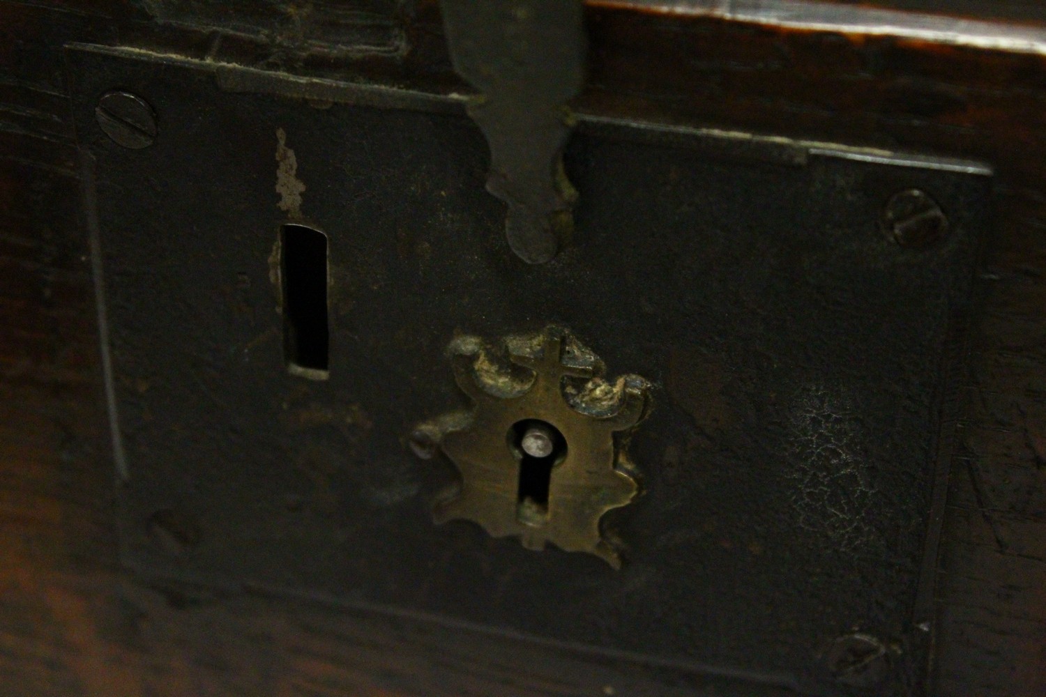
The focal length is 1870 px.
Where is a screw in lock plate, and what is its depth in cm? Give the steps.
Location: (913, 219)
Opposite edges: (883, 207), (947, 232)
Span in the image = √((947 − 883)² + (232 − 207)²) = 69 px
Physical span ≈ 1.1 cm
Depth = focal length × physical span / span in the image = 1870 × 1.1 / 69 = 29.8 cm
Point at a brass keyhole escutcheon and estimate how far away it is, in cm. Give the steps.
Location: (540, 442)
Opposite edges: (512, 338), (567, 550)
Span in the image = √((567 − 512)² + (550 − 338)²) = 219 px
Physical span ≈ 3.9 cm
Depth = focal length × physical span / span in the image = 1870 × 3.9 / 219 = 33.3 cm
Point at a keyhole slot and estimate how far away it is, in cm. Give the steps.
Location: (305, 301)
Opposite edges: (300, 226), (309, 376)
Span in the image = √((309 − 300)² + (376 − 226)²) = 150 px
Physical span ≈ 2.8 cm
Depth = focal length × physical span / span in the image = 1870 × 2.8 / 150 = 34.9 cm
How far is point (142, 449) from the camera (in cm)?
36.0
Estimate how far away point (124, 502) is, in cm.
36.9
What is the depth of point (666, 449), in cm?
32.9
